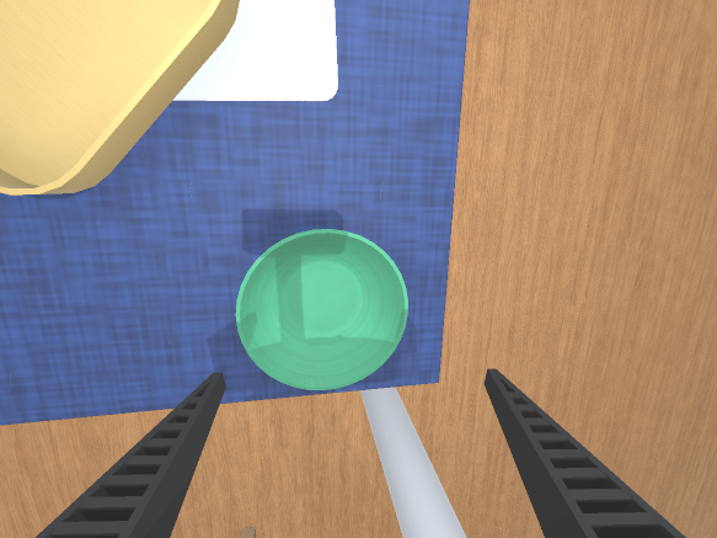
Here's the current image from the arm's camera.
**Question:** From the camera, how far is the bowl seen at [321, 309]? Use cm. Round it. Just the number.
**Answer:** 29

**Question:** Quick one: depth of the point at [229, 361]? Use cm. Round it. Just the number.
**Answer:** 29

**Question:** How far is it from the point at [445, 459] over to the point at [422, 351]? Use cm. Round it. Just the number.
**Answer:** 148

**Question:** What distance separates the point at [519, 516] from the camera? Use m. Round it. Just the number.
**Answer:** 1.71

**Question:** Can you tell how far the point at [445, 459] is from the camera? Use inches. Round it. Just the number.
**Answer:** 60

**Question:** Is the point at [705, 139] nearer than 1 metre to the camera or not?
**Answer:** No

